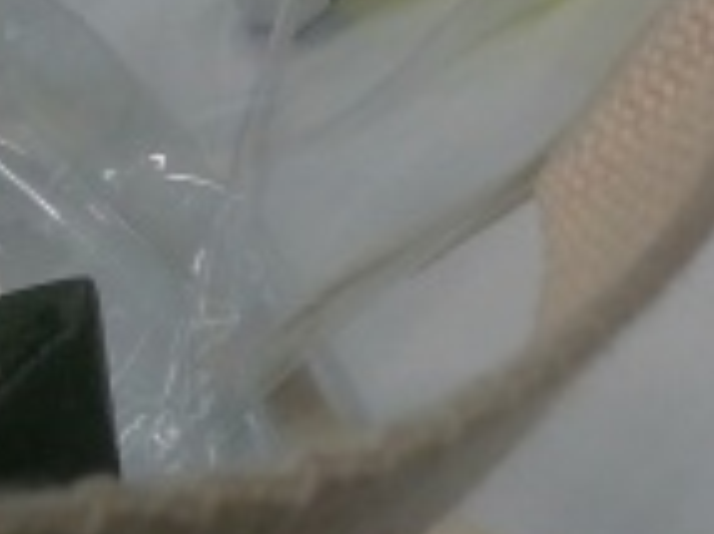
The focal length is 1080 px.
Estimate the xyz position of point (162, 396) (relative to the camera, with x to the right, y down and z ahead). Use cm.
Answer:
(-3.5, 2.4, 20.9)

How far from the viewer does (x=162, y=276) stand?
0.765ft

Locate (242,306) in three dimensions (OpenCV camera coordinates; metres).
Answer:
(-0.022, 0.008, 0.225)

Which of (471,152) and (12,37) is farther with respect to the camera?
(12,37)

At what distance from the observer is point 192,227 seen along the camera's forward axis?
244 millimetres

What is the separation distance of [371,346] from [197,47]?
12.0 centimetres

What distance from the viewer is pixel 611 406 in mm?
198

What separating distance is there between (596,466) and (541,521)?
1.5cm

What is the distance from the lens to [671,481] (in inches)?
7.29

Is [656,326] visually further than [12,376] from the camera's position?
Yes

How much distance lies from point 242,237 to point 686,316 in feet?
0.316

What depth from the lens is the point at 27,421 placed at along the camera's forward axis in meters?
0.080

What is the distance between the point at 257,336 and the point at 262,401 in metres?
0.017

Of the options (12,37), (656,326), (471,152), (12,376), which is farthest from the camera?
(12,37)

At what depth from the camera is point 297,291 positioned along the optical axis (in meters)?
0.227

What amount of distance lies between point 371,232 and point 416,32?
3.15 inches

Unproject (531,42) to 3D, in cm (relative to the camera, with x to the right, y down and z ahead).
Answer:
(4.7, -6.0, 28.4)

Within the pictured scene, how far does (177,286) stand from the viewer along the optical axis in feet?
0.756

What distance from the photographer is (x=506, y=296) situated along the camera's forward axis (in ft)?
0.724

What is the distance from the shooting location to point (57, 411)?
0.084 meters

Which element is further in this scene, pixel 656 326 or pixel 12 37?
pixel 12 37

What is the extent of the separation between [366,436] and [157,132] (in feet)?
0.397

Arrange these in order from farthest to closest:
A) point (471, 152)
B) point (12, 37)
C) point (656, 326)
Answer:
1. point (12, 37)
2. point (471, 152)
3. point (656, 326)
